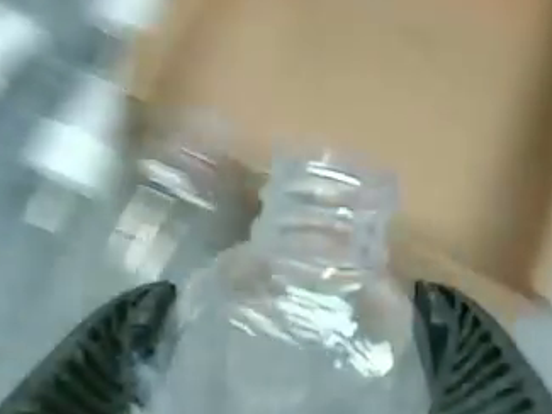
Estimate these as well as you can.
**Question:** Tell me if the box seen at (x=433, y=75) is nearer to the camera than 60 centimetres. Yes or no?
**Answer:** Yes

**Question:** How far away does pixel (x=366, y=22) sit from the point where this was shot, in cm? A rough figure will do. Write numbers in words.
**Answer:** Thirty centimetres

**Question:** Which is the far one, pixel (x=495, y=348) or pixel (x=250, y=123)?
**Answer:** Pixel (x=250, y=123)

